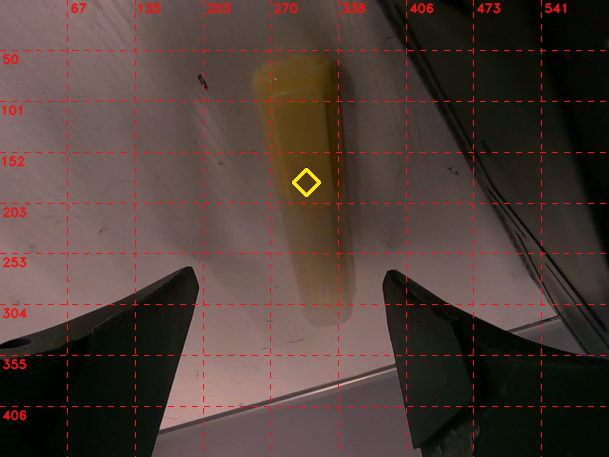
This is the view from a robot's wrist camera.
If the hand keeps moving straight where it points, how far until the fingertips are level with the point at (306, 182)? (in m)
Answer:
About 0.007 m
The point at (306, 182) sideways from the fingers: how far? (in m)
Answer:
0.007 m to the right
